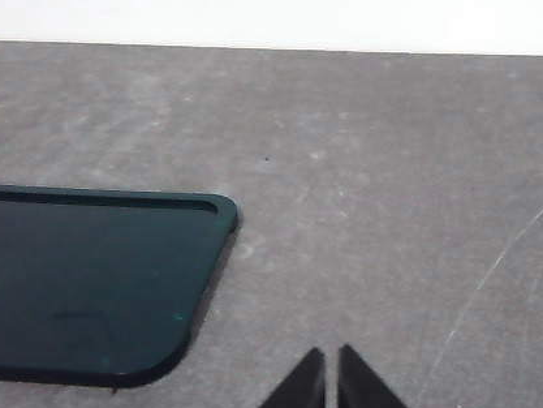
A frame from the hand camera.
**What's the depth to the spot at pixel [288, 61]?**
66.5 centimetres

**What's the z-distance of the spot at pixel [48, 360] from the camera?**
28.5 centimetres

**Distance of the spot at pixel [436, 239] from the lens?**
35.8 centimetres

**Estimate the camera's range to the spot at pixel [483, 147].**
46.3 centimetres

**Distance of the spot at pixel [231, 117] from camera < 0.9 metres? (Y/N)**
Y

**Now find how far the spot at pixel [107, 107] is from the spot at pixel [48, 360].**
32.7 centimetres

